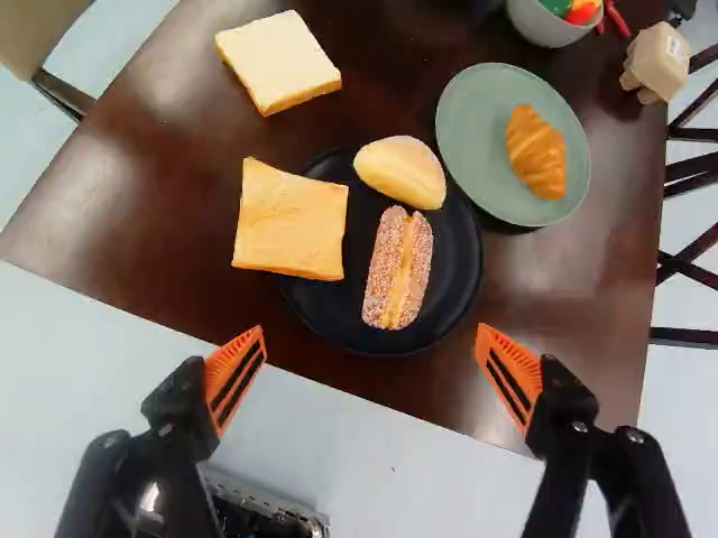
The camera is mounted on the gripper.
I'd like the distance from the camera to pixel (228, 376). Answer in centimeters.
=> approx. 13 centimeters
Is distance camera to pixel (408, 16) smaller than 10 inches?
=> no
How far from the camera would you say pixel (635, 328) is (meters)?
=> approx. 0.38 meters
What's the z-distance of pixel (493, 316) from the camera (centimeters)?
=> approx. 34 centimeters
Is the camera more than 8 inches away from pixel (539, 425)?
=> no
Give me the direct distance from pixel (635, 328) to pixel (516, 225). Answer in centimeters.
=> approx. 23 centimeters
